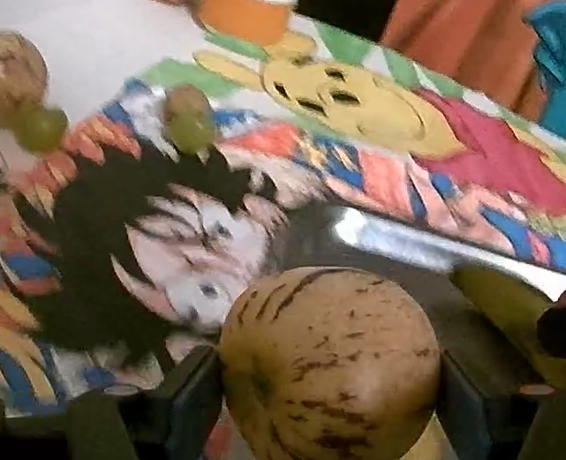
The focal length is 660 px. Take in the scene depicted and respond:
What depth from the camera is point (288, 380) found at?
13.1 centimetres

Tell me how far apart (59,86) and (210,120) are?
104 millimetres

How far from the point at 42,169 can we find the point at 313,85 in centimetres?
27.5

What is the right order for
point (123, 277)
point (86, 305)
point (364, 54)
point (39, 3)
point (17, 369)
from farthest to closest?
point (364, 54) > point (39, 3) > point (123, 277) > point (86, 305) > point (17, 369)

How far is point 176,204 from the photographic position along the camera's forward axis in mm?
336

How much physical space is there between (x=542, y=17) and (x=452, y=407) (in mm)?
783

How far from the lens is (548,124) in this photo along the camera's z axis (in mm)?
845

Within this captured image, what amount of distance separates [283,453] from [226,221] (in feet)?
0.70

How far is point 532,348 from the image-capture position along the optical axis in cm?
30.5

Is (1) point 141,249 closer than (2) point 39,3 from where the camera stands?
Yes

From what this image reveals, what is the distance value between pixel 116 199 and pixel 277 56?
290 millimetres

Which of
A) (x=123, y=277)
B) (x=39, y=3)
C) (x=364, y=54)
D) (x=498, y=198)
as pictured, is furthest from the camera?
(x=364, y=54)

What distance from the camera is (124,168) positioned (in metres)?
0.35

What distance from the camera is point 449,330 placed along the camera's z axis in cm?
31.6

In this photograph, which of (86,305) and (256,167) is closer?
(86,305)

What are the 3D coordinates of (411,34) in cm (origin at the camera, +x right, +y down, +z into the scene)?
(17.1, -26.1, 83.8)

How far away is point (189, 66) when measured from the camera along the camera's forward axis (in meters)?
0.48

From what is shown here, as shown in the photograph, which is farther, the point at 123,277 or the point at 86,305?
the point at 123,277

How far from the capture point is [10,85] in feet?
1.03

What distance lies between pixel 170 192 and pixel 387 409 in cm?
23.5

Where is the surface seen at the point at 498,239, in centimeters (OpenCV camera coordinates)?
(13.2, 0.7, 38.8)

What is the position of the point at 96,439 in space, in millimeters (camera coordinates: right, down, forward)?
(-27, 30, 88)

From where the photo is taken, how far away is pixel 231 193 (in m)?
0.36
